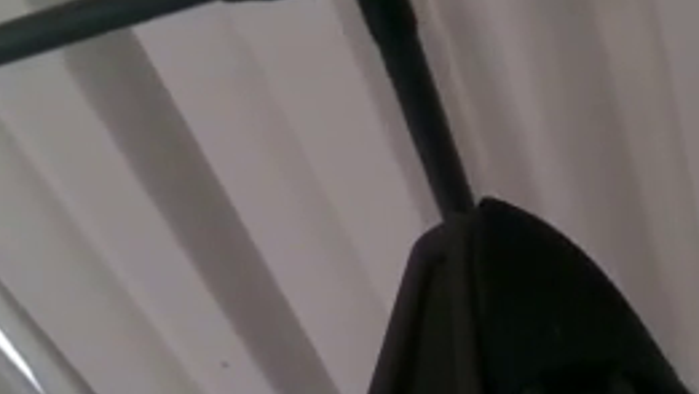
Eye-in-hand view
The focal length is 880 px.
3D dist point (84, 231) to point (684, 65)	84.7 centimetres
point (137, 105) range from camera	113.6 centimetres
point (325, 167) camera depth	110.4 centimetres
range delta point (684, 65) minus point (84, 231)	-36.9 centimetres
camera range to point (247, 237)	124.3 centimetres
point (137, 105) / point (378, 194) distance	32.6 centimetres
